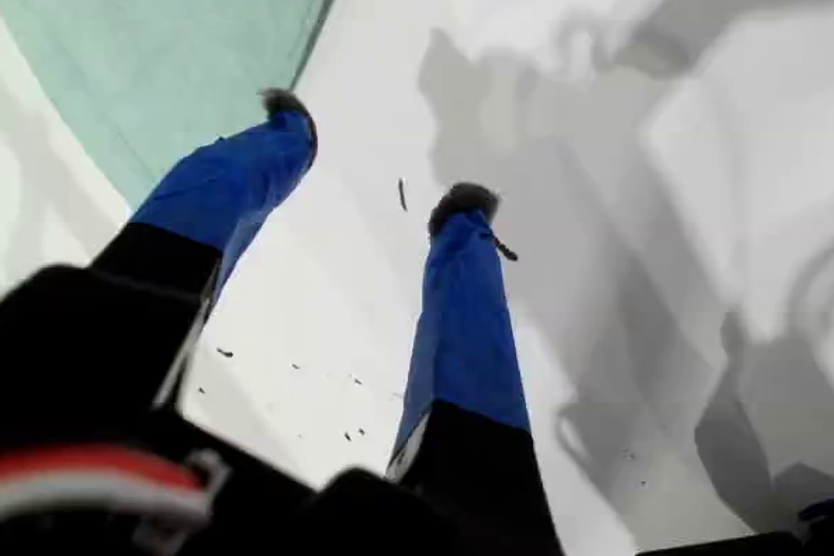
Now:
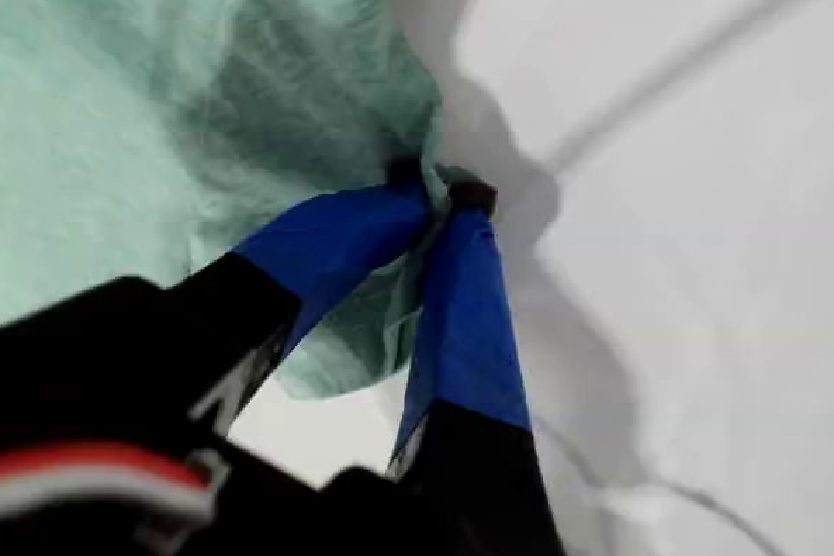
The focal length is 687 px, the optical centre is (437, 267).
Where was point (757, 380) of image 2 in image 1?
out of view
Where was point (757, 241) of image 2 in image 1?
out of view
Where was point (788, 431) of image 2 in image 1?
out of view
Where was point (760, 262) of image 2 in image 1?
out of view
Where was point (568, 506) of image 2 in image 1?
[704, 287]
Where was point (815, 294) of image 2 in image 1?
out of view
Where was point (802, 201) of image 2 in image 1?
out of view
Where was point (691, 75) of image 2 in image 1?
out of view
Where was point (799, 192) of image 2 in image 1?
out of view
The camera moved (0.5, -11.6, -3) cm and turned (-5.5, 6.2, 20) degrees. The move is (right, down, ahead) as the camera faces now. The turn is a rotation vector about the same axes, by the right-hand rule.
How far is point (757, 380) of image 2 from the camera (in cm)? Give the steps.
Same point in image 1: out of view, so can't triangulate
Depth by eye ≈ 18.0 cm
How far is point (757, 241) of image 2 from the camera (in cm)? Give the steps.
Same point in image 1: out of view, so can't triangulate
Depth by eye ≈ 16.0 cm
